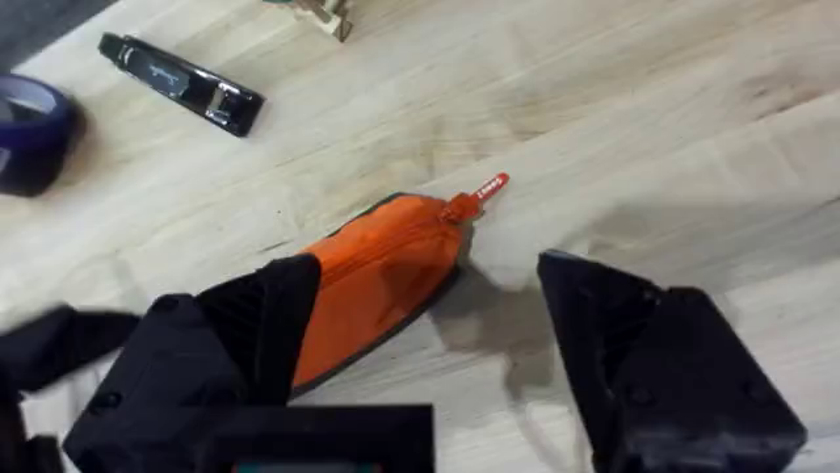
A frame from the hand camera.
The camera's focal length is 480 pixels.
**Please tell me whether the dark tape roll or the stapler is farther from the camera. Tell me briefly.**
The dark tape roll is the farther one.

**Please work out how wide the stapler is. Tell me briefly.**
Maybe 3.4 cm.

